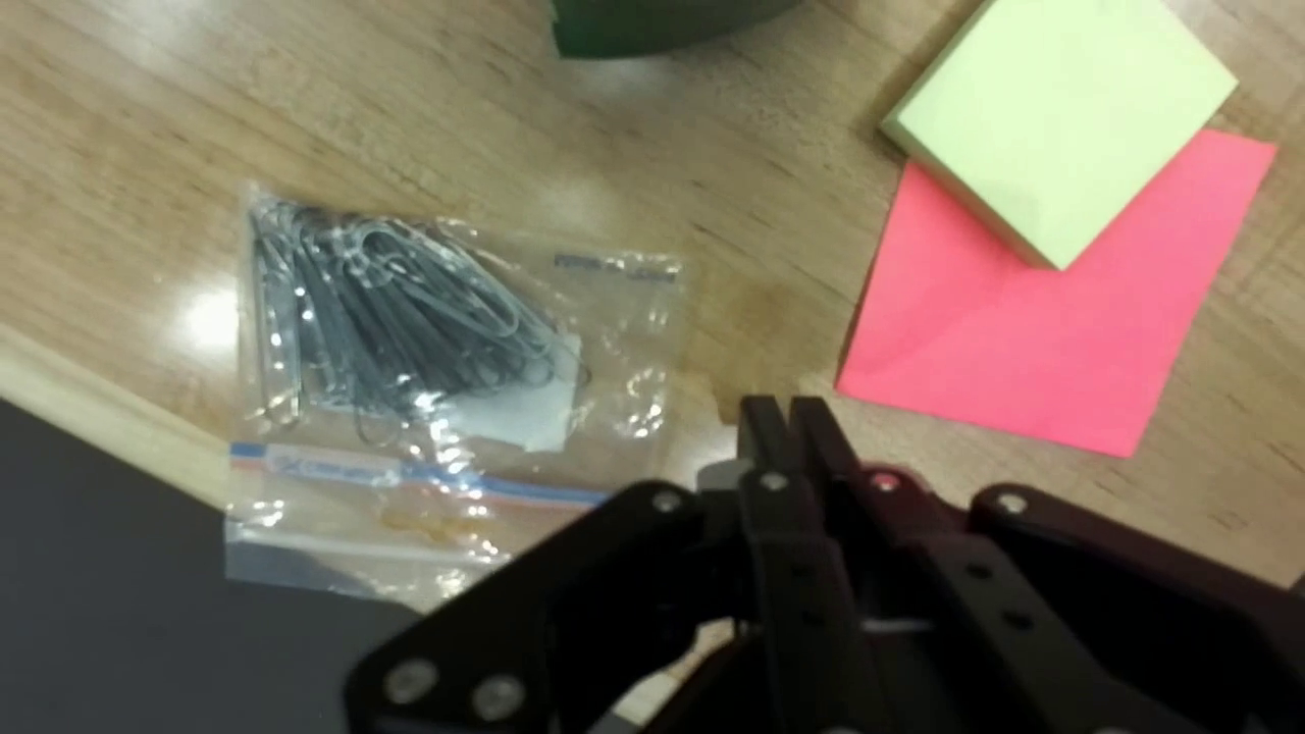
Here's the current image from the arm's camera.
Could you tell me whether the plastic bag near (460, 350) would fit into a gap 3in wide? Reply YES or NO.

NO

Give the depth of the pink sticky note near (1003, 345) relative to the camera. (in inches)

7.1in

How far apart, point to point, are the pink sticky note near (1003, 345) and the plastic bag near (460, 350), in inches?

5.2in

